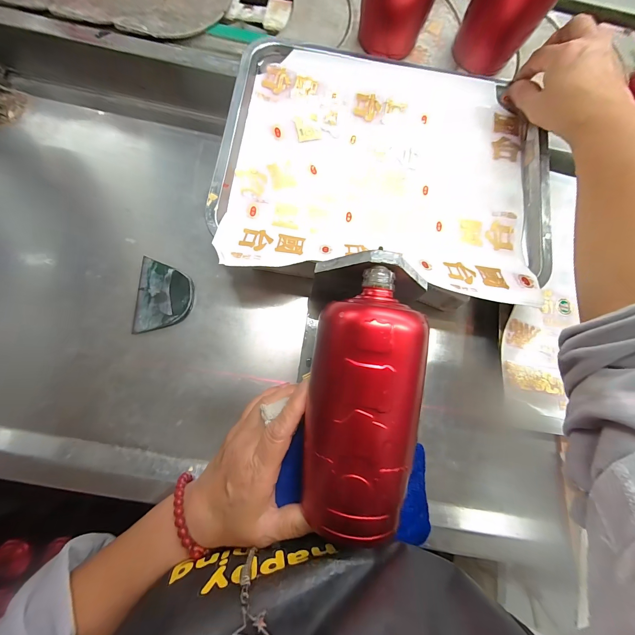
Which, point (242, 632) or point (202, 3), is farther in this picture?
point (202, 3)

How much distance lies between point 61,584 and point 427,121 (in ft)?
1.83

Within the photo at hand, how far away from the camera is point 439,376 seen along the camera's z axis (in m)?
0.34

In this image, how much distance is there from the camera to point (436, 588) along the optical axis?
7.02 inches

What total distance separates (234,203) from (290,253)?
0.276 feet

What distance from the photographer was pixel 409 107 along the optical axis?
0.34 meters

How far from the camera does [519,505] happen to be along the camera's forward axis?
1.043 ft

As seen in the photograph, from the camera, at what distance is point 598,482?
0.564ft

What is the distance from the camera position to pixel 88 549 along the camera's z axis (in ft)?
0.91

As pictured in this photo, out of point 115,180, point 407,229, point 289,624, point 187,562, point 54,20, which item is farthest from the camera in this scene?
point 115,180

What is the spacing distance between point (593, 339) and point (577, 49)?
0.886ft

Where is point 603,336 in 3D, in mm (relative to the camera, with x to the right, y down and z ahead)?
(192, 13, 198)

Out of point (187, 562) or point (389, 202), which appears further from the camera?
point (389, 202)

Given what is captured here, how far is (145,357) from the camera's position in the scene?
314mm

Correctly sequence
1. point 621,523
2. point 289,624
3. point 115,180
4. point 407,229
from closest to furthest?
point 621,523 → point 289,624 → point 407,229 → point 115,180

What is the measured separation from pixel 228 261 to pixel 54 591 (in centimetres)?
29.2

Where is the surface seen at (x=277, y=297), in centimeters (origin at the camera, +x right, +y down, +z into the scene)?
(-4.6, -2.3, 33.9)

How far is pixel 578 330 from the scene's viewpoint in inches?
8.51

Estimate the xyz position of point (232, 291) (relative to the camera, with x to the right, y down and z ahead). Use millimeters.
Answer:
(-97, -29, 336)

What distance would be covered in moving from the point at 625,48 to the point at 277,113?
0.51 m

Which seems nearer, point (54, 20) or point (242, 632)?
point (242, 632)

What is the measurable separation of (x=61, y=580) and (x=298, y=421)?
22.7cm

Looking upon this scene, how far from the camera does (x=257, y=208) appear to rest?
0.30 meters
